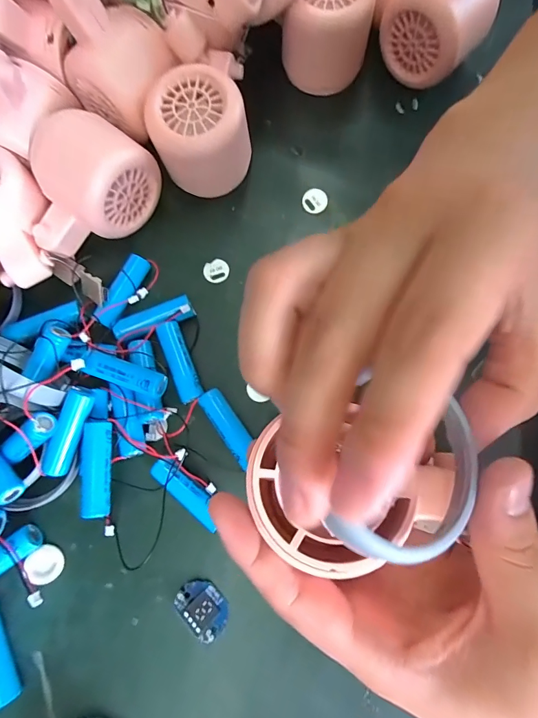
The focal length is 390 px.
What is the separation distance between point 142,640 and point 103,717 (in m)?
0.038

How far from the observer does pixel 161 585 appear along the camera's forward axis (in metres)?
0.211

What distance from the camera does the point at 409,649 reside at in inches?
4.89

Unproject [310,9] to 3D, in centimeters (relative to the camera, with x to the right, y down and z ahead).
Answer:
(2.5, -21.2, 23.3)

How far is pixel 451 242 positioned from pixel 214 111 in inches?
7.43

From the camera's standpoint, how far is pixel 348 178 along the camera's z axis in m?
0.263

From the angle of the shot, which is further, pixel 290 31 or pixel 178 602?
pixel 290 31

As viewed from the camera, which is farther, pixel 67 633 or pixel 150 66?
pixel 150 66

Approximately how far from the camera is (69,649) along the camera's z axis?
20.6 centimetres

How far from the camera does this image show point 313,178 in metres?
0.265

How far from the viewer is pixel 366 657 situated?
4.85 inches

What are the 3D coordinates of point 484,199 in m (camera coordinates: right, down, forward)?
(0.049, -0.036, 0.087)

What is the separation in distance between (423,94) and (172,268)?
0.218 m

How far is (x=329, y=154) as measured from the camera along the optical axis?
0.267 meters

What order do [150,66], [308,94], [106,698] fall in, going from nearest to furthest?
[106,698] < [150,66] < [308,94]

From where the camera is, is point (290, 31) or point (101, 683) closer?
point (101, 683)

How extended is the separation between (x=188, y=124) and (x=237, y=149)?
3.1cm

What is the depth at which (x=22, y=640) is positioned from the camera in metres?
0.206

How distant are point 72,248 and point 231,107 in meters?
0.129

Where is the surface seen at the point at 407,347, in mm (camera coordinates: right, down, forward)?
(28, -2, 79)

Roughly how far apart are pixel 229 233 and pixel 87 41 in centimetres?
12.9

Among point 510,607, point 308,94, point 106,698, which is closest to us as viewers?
point 510,607

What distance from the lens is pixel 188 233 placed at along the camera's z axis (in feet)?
0.846
